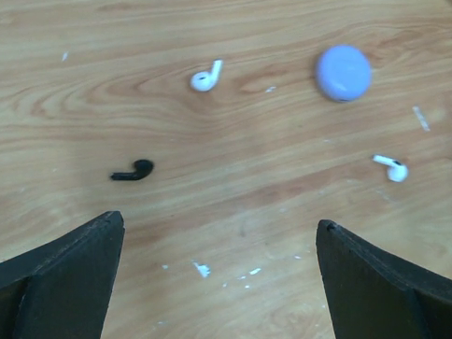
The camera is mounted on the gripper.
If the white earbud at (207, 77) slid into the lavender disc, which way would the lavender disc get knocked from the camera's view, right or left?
right
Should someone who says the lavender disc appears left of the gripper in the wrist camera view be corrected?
yes
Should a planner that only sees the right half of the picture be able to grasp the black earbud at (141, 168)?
no
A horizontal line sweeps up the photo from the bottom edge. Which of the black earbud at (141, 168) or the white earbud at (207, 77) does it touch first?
the black earbud
